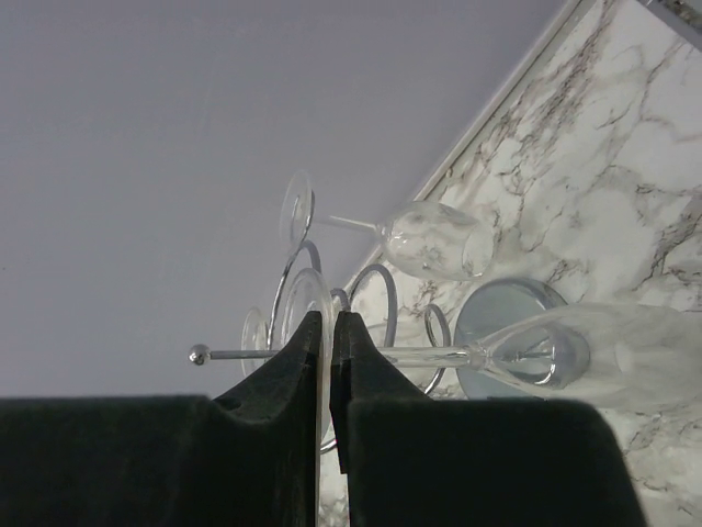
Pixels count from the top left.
closest between the spot at (661, 48) and the spot at (488, 206) = the spot at (661, 48)
depth difference (the spot at (339, 210) farther than the spot at (487, 101)) = 108 mm
d(the spot at (252, 410), the spot at (533, 217)) = 415 mm
the spot at (252, 410)/the spot at (27, 94) closer to camera = the spot at (252, 410)
range the spot at (661, 48) to the spot at (27, 94) = 551 mm
